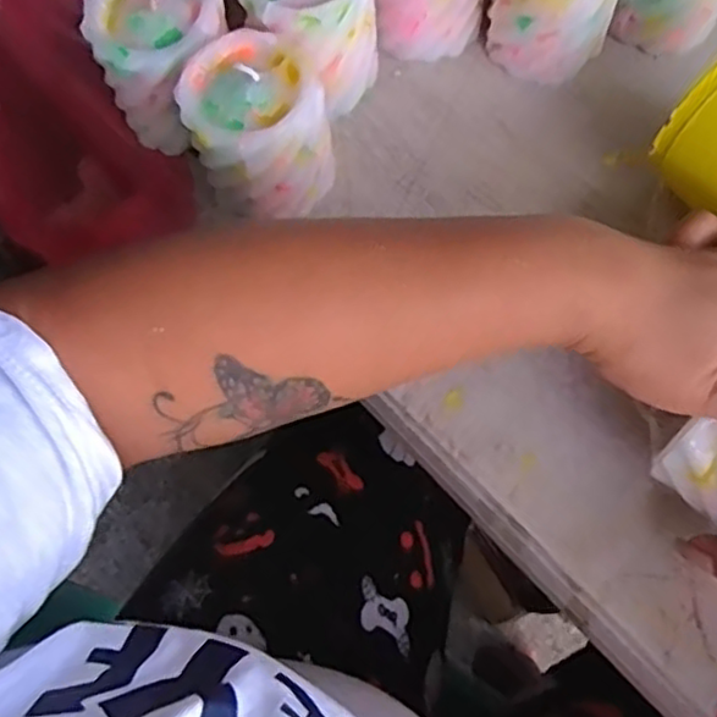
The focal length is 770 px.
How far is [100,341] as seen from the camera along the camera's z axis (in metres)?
0.268

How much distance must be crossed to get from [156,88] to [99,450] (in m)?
0.206

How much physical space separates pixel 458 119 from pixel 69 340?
262mm

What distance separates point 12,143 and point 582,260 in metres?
0.497

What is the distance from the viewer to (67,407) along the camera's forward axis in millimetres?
259

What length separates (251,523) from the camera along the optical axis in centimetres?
49.7

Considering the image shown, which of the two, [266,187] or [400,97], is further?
[400,97]

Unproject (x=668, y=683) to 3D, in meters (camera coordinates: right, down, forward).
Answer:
(0.130, 0.136, 0.324)

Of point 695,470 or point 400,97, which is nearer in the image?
point 695,470

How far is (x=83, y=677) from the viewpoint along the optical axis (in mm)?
243

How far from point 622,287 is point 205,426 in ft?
0.529

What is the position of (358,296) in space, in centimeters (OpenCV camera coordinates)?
(0.0, -2.3, 27.9)

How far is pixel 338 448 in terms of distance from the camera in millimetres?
529

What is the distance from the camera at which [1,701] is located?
0.220m

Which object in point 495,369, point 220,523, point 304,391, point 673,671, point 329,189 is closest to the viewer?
point 304,391

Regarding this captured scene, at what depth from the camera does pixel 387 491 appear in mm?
518

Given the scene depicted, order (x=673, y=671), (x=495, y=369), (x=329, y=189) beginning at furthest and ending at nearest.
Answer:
(x=329, y=189), (x=495, y=369), (x=673, y=671)

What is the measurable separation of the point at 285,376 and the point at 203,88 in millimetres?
164

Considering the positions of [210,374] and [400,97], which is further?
[400,97]

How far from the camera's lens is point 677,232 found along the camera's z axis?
1.123ft

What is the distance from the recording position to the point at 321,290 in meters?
0.276

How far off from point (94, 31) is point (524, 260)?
0.252 meters

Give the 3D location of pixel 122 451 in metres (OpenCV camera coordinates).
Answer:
(-0.090, 0.035, 0.297)
